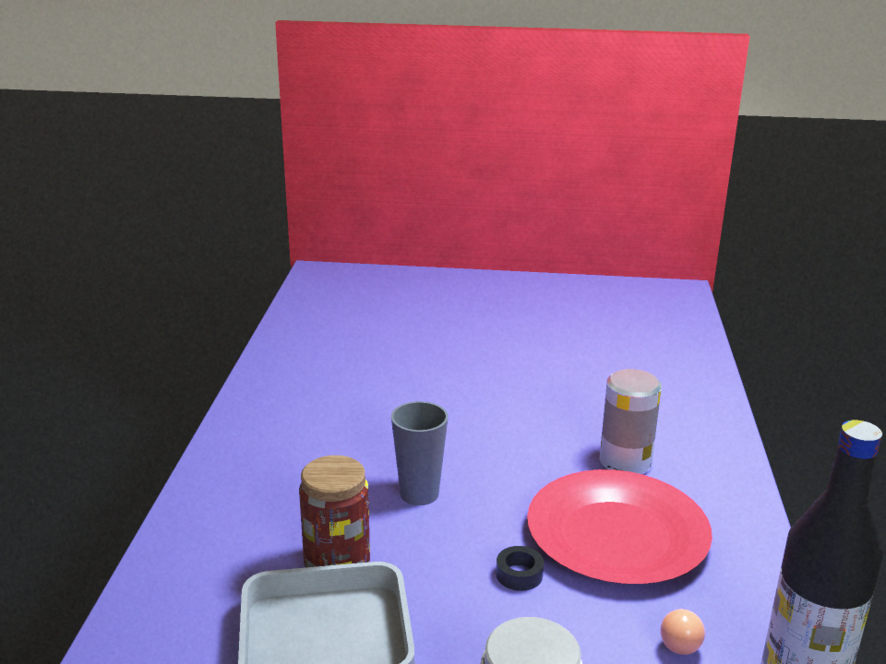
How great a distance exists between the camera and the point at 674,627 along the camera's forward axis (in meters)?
0.97

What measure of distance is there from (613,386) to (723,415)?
0.26m

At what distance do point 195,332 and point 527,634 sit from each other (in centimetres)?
230.3

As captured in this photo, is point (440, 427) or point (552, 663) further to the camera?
point (440, 427)

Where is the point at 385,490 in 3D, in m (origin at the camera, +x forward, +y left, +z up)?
(1.225, 0.070, -0.193)

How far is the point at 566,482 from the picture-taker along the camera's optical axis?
47.78 inches

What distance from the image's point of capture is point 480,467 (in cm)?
127.1

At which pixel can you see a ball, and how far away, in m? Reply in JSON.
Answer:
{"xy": [682, 632], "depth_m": 0.966}

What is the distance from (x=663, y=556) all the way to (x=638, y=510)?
8.5 centimetres

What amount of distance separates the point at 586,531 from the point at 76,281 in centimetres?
259.6

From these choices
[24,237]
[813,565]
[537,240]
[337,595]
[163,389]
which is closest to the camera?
[813,565]

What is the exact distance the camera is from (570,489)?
1.21 meters

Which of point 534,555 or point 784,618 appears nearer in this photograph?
point 784,618

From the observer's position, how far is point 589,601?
1054 mm

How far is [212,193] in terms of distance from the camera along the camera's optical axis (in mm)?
4112

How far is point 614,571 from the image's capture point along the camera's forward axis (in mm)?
1082

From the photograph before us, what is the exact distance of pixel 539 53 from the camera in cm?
164.5

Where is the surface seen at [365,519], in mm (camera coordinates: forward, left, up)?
(1060, 81, -198)
